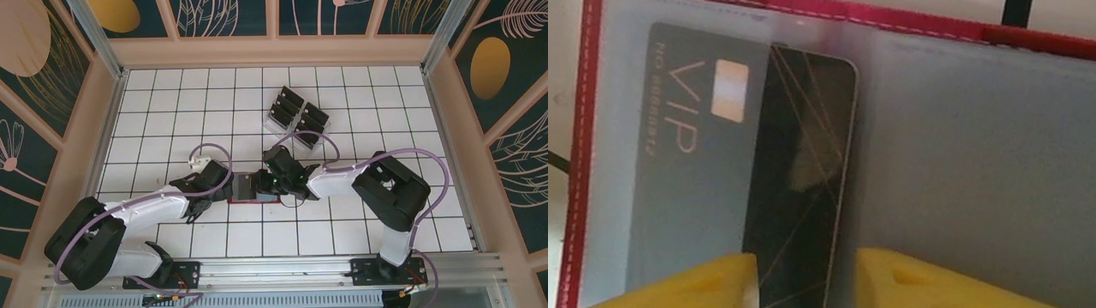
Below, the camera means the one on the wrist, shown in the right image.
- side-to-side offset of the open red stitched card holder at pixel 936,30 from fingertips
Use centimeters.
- right 2 cm
